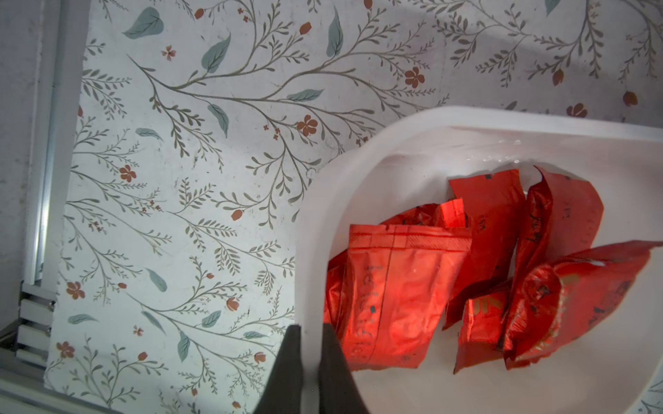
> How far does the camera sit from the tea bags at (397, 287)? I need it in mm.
117 mm
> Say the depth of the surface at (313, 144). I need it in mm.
196 mm
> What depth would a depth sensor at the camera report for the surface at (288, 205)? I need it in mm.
205 mm
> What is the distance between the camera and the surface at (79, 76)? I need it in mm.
203 mm
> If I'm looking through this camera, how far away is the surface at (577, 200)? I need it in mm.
143 mm
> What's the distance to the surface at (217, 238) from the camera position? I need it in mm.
213 mm
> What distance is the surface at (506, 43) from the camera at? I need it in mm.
176 mm
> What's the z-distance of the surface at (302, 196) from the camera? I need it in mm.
204 mm
